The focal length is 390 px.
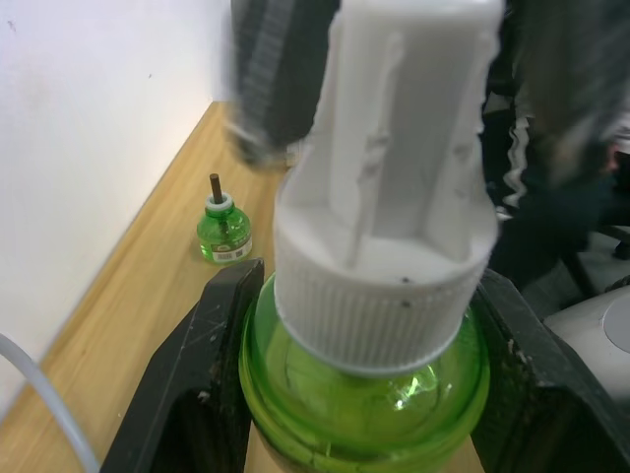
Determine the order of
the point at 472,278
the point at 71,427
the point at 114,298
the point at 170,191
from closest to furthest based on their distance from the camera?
1. the point at 472,278
2. the point at 71,427
3. the point at 114,298
4. the point at 170,191

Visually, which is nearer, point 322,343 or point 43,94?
point 322,343

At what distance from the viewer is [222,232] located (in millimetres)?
306

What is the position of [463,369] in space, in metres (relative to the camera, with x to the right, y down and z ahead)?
(0.025, 0.023, 0.065)

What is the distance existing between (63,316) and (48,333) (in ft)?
0.053

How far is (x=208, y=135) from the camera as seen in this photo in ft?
1.655

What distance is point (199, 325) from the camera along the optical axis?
0.217 feet

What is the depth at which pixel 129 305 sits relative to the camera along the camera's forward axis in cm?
28.8

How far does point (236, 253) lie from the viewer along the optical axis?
0.317m

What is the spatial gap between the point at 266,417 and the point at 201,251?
0.930 feet

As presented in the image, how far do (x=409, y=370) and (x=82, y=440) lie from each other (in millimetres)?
226

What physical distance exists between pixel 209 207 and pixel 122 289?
0.093 meters

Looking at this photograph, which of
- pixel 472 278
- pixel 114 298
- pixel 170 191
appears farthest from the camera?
pixel 170 191

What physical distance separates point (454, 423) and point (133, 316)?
26.7 centimetres

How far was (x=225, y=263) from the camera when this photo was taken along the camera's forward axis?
1.046ft

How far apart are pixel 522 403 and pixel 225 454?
4.8cm

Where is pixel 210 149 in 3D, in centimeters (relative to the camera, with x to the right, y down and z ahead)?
(-12.4, -10.3, 47.5)

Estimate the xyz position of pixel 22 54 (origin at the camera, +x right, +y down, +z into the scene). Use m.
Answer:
(-0.183, -0.113, 0.244)

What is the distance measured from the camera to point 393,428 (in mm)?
60

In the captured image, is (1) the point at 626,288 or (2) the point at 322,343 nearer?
(2) the point at 322,343

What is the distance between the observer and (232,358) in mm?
64

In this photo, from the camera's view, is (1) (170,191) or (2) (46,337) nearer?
(2) (46,337)

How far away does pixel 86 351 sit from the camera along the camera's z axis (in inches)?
10.18
